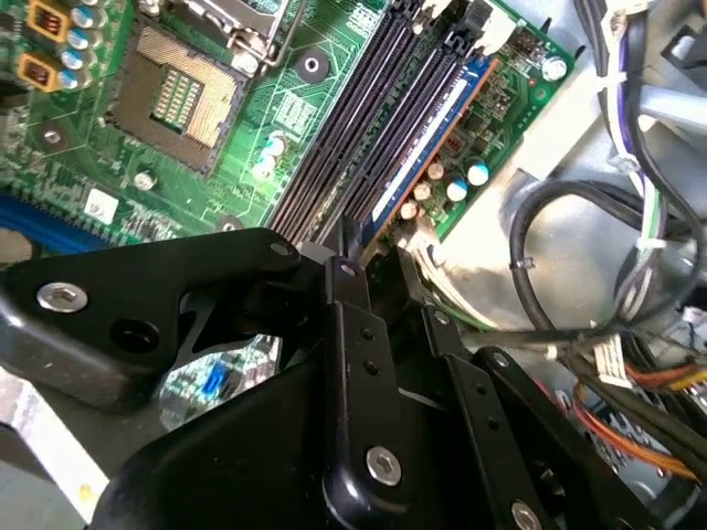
Operator: Give me the depth of pixel <643, 287>. [centimeters]
Robot: 15.2 centimetres.
Operator: Estimate depth: pixel <253, 32>. [centimeters]
Robot: 14.7 centimetres.
Operator: Out of pixel <31, 95> and pixel <324, 326>, which one is the farther away?
Robot: Pixel <31, 95>.
Operator: Tell me how far into the scene pixel <444, 221> sits, measured from the camera. [centimeters]
Robot: 18.5 centimetres.
Operator: Could you tell me how far apart pixel <253, 32> and pixel <643, 287> really are, in centimeters?
Robot: 16.2 centimetres.
Operator: Camera-to-pixel <430, 257> range, in centimeters?
Robot: 16.2 centimetres.
Operator: From this vantage point, how far off is pixel <45, 149>, in centimeters?
Robot: 17.4 centimetres.
